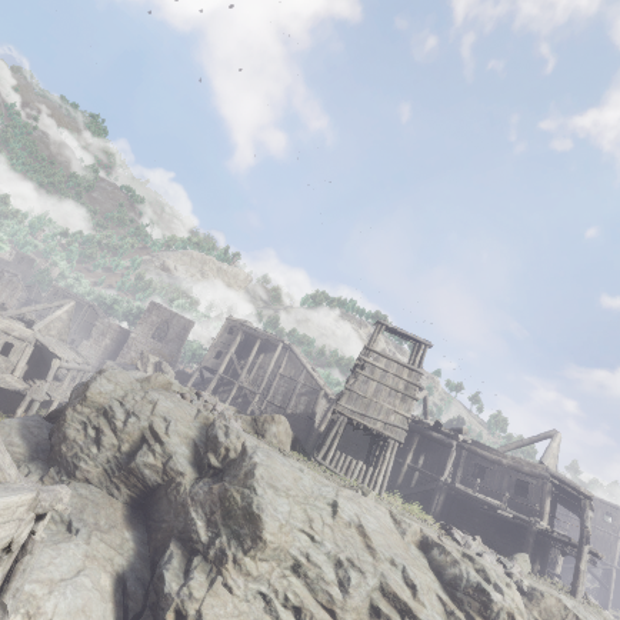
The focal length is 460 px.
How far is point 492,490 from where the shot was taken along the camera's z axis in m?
26.8

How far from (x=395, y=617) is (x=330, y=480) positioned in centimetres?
549

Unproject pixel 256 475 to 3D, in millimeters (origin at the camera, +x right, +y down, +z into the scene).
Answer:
(-1786, 5313, 15164)

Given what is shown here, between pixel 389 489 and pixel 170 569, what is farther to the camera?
pixel 389 489

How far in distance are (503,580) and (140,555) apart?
40.5ft

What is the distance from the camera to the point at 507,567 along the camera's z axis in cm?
1984

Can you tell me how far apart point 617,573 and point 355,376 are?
6187 cm

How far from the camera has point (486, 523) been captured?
92.0 feet

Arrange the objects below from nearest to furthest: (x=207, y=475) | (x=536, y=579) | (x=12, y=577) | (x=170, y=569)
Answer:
(x=12, y=577) < (x=170, y=569) < (x=207, y=475) < (x=536, y=579)

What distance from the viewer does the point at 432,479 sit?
30.3 meters

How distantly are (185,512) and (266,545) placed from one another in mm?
3034

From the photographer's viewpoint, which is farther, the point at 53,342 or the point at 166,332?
the point at 166,332

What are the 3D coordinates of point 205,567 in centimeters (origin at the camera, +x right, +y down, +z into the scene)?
(-306, 737, 1356)

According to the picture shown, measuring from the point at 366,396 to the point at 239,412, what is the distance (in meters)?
7.71

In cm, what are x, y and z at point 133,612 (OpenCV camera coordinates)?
(-499, 844, 1321)

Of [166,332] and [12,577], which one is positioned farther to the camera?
[166,332]

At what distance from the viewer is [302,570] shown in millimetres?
14202

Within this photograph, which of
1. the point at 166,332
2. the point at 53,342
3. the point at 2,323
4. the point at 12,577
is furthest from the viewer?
the point at 166,332

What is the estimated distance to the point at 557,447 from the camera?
32.4m

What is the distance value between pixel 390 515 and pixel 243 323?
30.1 meters

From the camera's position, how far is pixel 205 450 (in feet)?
55.9

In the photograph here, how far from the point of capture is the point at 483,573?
16993 millimetres

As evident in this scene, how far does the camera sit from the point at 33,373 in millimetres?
32316
